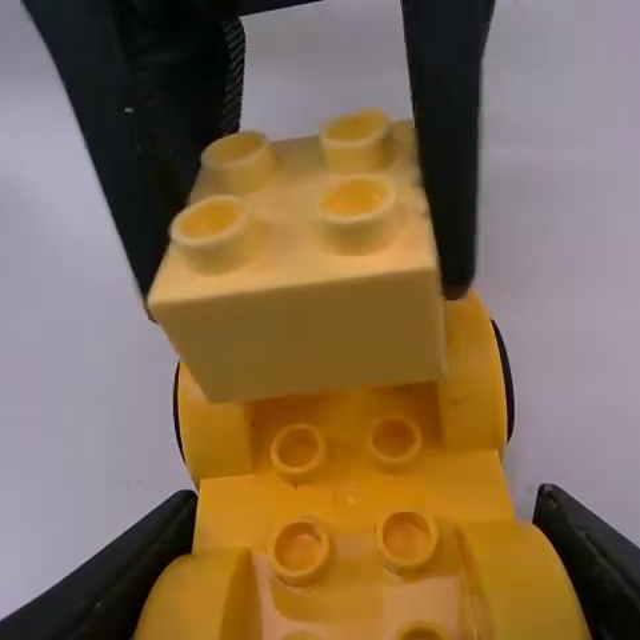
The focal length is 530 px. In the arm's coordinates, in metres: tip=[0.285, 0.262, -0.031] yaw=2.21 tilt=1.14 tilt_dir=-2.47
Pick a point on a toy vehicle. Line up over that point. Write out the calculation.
Toy vehicle: pixel (344, 414)
Where the gripper would land: (366, 517)
Offset right in the picture: about -0.003 m
Offset up in the picture: about 0.013 m
Picture right, in the arm's axes = (cos(yaw), sin(yaw)) = (cos(2.21), sin(2.21)) = (-0.597, 0.803)
Picture up, in the arm's axes = (-sin(yaw), cos(yaw)) = (-0.803, -0.597)
Move = offset right * picture right + offset up * picture up = -0.003 * (-0.597, 0.803) + 0.013 * (-0.803, -0.597) = (-0.009, -0.010) m
New position = tip + move = (0.285, 0.262) + (-0.009, -0.010) = (0.276, 0.252) m
Length of the move = sqrt((-0.009)^2 + (-0.010)^2) = 0.013 m
Lined up before the move (within 0.02 m)? 0.013 < 0.02, so yes
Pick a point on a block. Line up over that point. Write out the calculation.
Block: pixel (298, 286)
Where the gripper would land: (366, 517)
Offset right in the picture: about -0.003 m
Offset up in the picture: about 0.007 m
Picture right, in the arm's axes = (cos(yaw), sin(yaw)) = (cos(2.21), sin(2.21)) = (-0.597, 0.803)
Picture up, in the arm's axes = (-sin(yaw), cos(yaw)) = (-0.803, -0.597)
Move = offset right * picture right + offset up * picture up = -0.003 * (-0.597, 0.803) + 0.007 * (-0.803, -0.597) = (-0.004, -0.007) m
New position = tip + move = (0.285, 0.262) + (-0.004, -0.007) = (0.281, 0.255) m
Length of the move = sqrt((-0.004)^2 + (-0.007)^2) = 0.008 m
Lined up before the move (within 0.02 m)? 0.008 < 0.02, so yes
